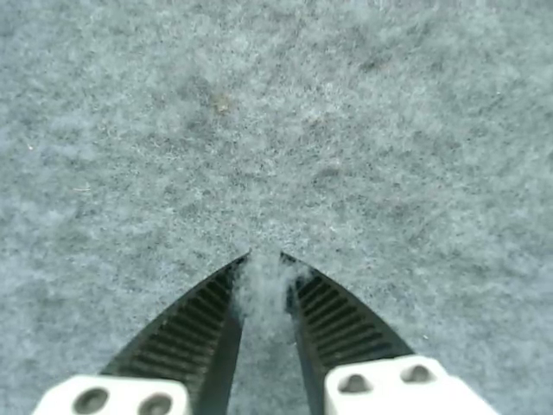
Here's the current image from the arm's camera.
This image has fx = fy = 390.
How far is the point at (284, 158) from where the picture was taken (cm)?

13.8 cm

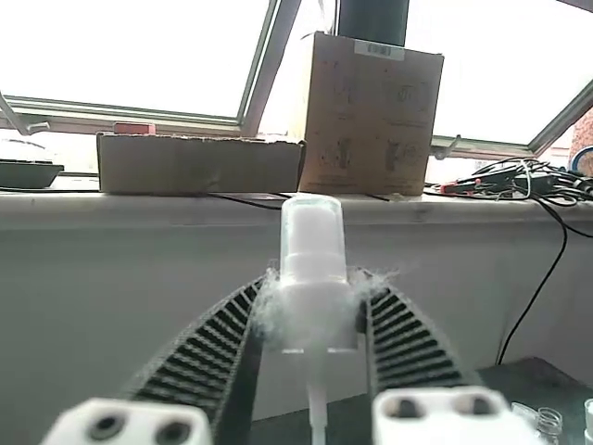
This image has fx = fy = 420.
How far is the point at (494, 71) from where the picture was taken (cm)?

101.6 cm

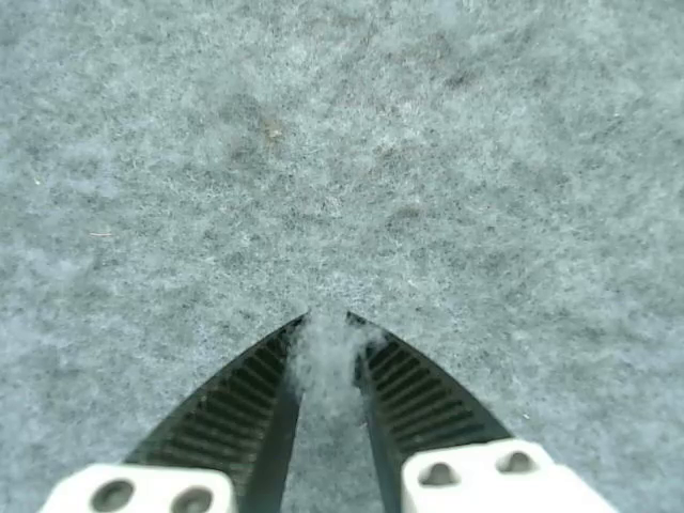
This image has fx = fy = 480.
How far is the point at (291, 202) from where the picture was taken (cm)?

13.9 cm

